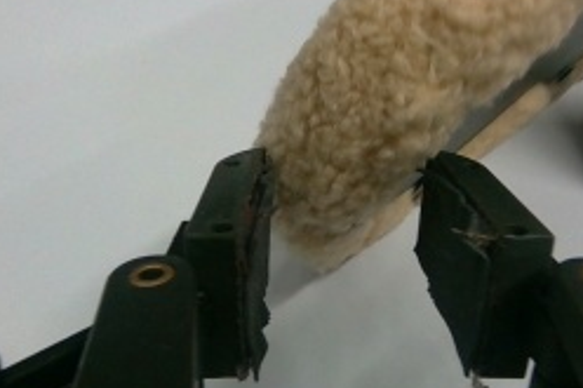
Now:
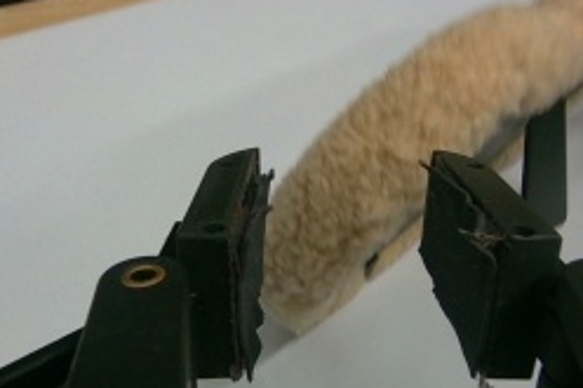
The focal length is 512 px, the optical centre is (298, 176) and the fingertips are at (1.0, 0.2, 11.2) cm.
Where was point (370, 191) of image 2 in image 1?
[405, 79]
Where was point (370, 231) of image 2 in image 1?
[408, 137]
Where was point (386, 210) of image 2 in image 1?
[433, 106]
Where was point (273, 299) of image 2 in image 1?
[282, 236]
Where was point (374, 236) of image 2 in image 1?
[415, 144]
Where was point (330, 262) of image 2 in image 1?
[351, 182]
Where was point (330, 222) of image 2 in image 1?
[349, 124]
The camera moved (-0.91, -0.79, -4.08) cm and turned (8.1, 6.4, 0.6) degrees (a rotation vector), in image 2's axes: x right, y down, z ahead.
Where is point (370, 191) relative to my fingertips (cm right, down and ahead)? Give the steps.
In image 1: (405, 79)
Lens distortion: small
Without the rotation = (405, 79) rotated by (-8.1, -6.4, -0.6) degrees = (344, 153)
Shift in y = 153 - 191 = -38 px
Pixels from centre = 153 - 176 = -23 px
Depth = (focal length * move down - pixels from centre * move ahead) / shift = (512 * (-0.79) - (-23) * (-4.08)) / (-38) = (-404.48 - 93.84) / (-38) = -498.32 / (-38) = 13.1 cm
Right of the camera = (x - centre x) * depth / focal length = (370 - 298) * 13.1 / 512 = 1.8 cm
Down from the camera = (y - centre y) * depth / focal length = (191 - 176) * 13.1 / 512 = 0.4 cm
Offset = (right, down, depth) - fingertips = (1.8, 0.4, 13.1) - (1.0, 0.2, 11.2) = (0.8, 0.2, 1.9) cm
Between the fingers? no
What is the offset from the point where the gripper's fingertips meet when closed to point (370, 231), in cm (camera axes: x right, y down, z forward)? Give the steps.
In image 1: (408, 137)
Lens distortion: small
Without the rotation = (408, 137) rotated by (-8.1, -6.4, -0.6) degrees = (349, 209)
Shift in y = 209 - 231 = -22 px
Pixels from centre = 209 - 176 = 33 px
Depth = (focal length * move down - pixels from centre * move ahead) / shift = (512 * (-0.79) - 33 * (-4.08)) / (-22) = (-404.48 - (-134.64)) / (-22) = -269.84 / (-22) = 12.3 cm
Right of the camera = (x - centre x) * depth / focal length = (370 - 298) * 12.3 / 512 = 1.7 cm
Down from the camera = (y - centre y) * depth / focal length = (231 - 176) * 12.3 / 512 = 1.3 cm
Offset = (right, down, depth) - fingertips = (1.7, 1.3, 12.3) - (1.0, 0.2, 11.2) = (0.7, 1.1, 1.1) cm
Between the fingers? maybe
